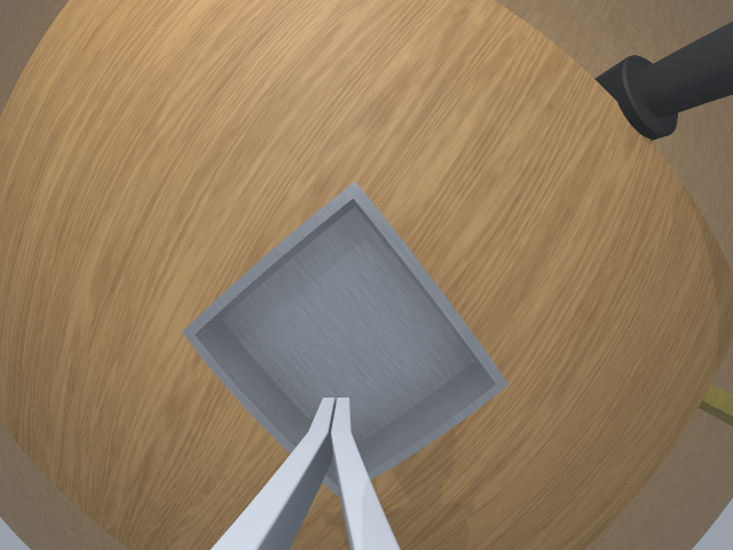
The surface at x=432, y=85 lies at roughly 22.7 cm from the camera.
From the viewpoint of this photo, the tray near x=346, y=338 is 24.3 cm away.
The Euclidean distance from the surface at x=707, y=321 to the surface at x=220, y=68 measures 59.4 cm.
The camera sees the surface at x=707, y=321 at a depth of 25.2 cm.
